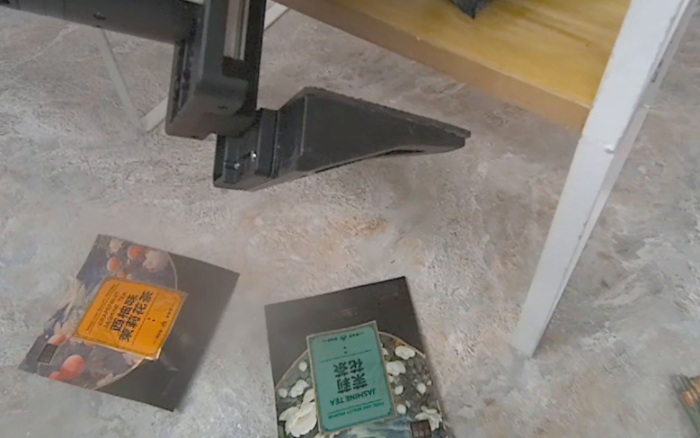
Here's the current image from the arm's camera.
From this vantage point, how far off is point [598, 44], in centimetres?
20.2 centimetres

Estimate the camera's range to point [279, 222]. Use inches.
14.8 inches

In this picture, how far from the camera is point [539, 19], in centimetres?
21.3 centimetres

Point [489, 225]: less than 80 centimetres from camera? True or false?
True

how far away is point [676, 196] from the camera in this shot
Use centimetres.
36.1 centimetres

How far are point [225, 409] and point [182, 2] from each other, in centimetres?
20.5 centimetres

